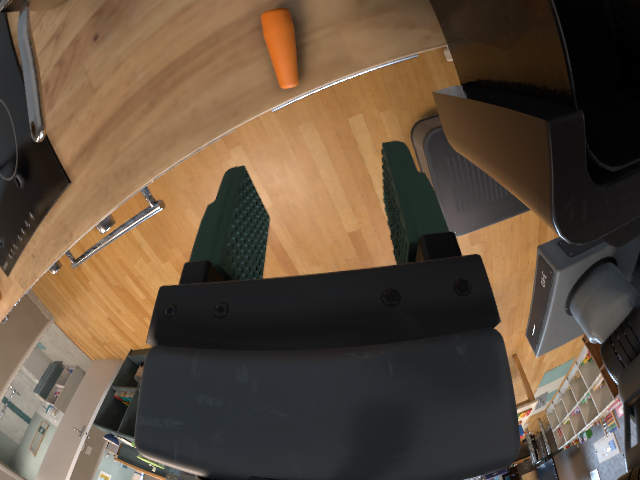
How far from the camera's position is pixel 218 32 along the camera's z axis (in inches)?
7.41

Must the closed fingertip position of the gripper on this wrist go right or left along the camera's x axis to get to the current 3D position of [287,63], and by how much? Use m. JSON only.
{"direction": "left", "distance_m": 0.025}

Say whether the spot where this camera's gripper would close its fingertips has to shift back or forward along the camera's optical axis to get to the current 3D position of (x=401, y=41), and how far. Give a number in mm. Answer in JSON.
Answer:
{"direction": "forward", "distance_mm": 59}

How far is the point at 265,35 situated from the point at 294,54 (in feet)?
0.094

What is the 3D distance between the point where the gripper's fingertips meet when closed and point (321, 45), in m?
0.152

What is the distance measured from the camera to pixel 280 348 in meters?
0.060

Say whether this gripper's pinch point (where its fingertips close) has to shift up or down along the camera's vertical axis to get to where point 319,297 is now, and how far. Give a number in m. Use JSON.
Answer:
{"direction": "down", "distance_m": 0.040}

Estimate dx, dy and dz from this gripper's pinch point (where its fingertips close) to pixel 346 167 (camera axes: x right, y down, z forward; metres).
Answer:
(0.115, -0.286, 1.044)

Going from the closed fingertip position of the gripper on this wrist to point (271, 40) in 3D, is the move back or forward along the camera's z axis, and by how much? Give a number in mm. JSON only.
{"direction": "forward", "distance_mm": 48}

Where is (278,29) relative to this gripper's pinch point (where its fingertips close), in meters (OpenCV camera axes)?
(-0.031, -0.135, 0.041)

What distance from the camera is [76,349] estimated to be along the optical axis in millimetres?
2553

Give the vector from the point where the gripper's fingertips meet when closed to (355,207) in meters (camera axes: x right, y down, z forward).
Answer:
(0.164, -0.123, 1.144)

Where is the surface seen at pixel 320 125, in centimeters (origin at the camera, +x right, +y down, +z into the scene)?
(0.2, -47.0, 108.0)

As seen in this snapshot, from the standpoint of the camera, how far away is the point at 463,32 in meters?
0.127

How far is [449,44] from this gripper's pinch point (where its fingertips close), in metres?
0.155

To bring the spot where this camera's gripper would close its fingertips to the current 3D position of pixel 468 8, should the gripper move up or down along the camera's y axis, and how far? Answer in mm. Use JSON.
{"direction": "up", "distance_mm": 107}

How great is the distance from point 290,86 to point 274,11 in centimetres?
6.6

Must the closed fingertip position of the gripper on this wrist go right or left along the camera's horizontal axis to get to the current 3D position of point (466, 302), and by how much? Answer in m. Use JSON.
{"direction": "right", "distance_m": 0.034}

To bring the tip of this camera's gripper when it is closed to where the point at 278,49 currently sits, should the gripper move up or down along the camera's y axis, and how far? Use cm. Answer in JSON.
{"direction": "up", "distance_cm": 12.2}

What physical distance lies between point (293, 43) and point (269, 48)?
1.9 centimetres
